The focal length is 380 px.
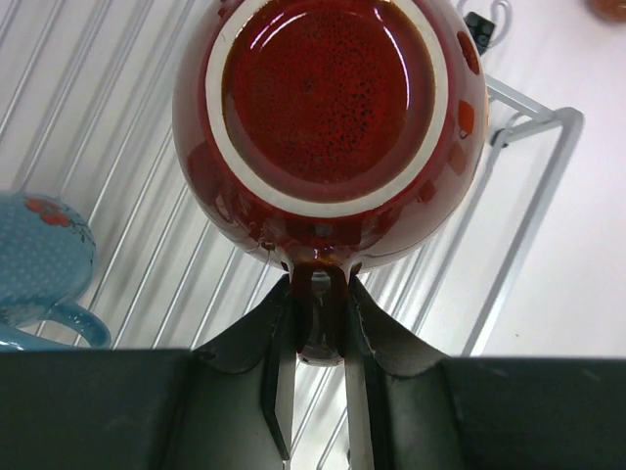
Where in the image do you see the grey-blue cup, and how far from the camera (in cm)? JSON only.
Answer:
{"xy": [44, 264], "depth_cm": 19.8}

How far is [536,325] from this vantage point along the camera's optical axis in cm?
34.0

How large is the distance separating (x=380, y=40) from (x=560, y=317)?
34.1 cm

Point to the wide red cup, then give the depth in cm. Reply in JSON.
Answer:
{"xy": [328, 98], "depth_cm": 10.1}

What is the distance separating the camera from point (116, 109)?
286 mm

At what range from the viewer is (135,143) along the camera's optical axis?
28.9cm

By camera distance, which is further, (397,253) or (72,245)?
(72,245)

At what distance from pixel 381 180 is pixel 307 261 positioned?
0.098 feet

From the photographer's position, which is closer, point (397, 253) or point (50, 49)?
point (397, 253)

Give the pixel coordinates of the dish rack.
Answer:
[534,185]

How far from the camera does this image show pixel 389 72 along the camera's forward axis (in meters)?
0.100

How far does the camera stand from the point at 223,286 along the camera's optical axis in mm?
302

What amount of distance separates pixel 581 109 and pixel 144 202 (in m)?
0.380

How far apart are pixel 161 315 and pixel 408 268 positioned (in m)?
0.202

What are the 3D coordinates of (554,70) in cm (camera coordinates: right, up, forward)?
(20.6, 14.5, 33.0)

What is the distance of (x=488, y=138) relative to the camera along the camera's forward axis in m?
0.324

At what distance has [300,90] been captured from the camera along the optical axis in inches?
3.98

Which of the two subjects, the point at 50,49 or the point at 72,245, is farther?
the point at 50,49

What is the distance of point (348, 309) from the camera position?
0.108m

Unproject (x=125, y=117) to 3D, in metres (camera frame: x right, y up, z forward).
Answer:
(-0.146, 0.090, 0.287)
